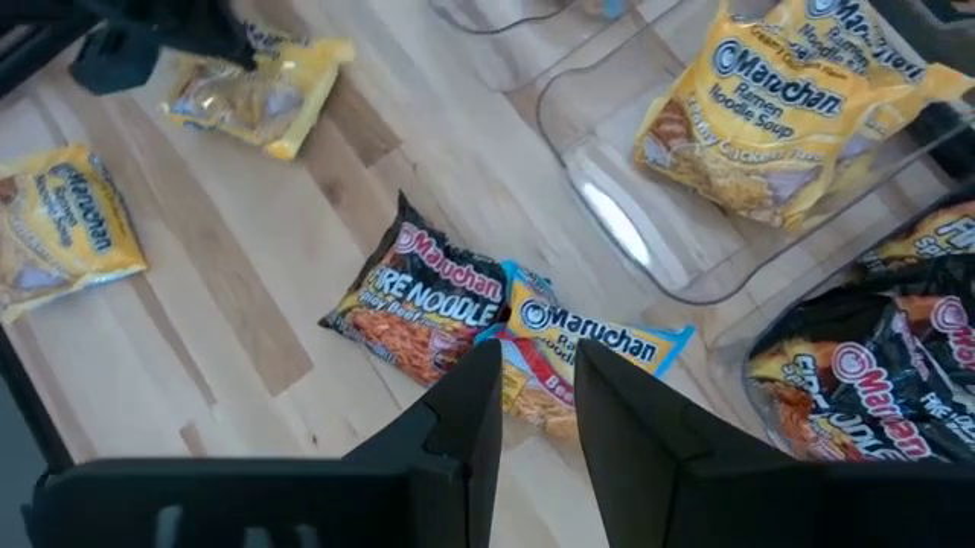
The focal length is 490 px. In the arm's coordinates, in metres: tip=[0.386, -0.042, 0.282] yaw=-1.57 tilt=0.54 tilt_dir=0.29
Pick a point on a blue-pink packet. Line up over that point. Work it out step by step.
Blue-pink packet: at (537, 363)
Spot straight below the gripper: (570, 359)
Gap right in the picture ~ -0.022 m
Gap up in the picture ~ -0.003 m
Picture right, in the arm's axes = (cos(yaw), sin(yaw)) = (cos(-1.57), sin(-1.57)) = (0.001, -1.000)
Picture up, in the arm's axes = (-sin(yaw), cos(yaw)) = (1.000, 0.001)
Move = gap right * picture right + gap up * picture up = -0.022 * (0.001, -1.000) + (-0.003) * (1.000, 0.001) = (-0.003, 0.022) m
New position = tip + move = (0.386, -0.042) + (-0.003, 0.022) = (0.383, -0.020) m
Distance to move = sqrt((-0.003)**2 + 0.022**2) = 0.022 m
Lined up before the move (within 0.02 m)? 0.022 >= 0.02, so no
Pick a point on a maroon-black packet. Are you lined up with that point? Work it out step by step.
Maroon-black packet: at (419, 297)
Spot straight below the gripper: (570, 359)
Gap right in the picture ~ -0.106 m
Gap up in the picture ~ 0.043 m
Picture right, in the arm's axes = (cos(yaw), sin(yaw)) = (cos(-1.57), sin(-1.57)) = (0.001, -1.000)
Picture up, in the arm's axes = (-sin(yaw), cos(yaw)) = (1.000, 0.001)
Move = gap right * picture right + gap up * picture up = -0.106 * (0.001, -1.000) + 0.043 * (1.000, 0.001) = (0.043, 0.106) m
New position = tip + move = (0.386, -0.042) + (0.043, 0.106) = (0.429, 0.064) m
Distance to move = sqrt(0.043**2 + 0.106**2) = 0.114 m
Lined up (within 0.02 m)? 0.114 >= 0.02, so no
